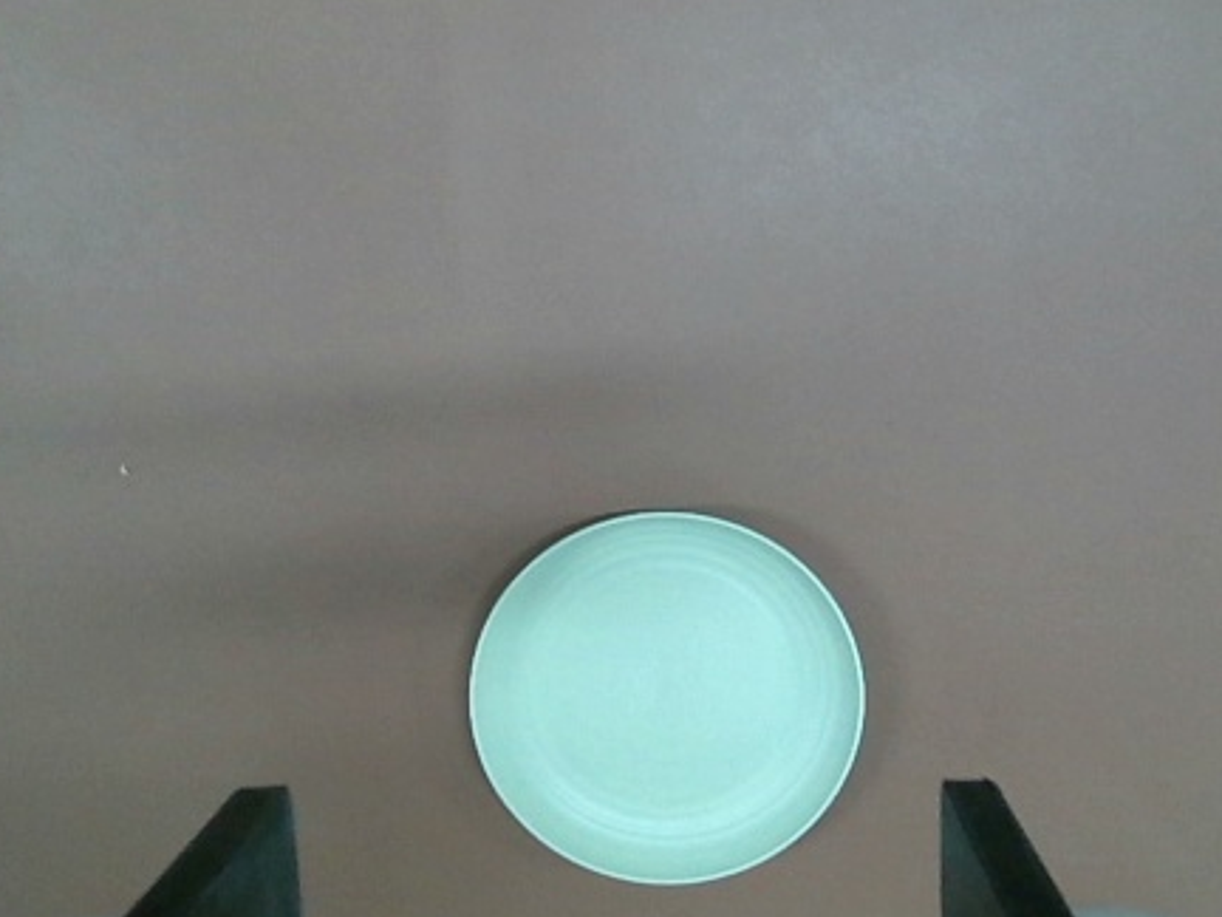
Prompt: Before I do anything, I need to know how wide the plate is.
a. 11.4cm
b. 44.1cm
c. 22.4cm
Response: c.

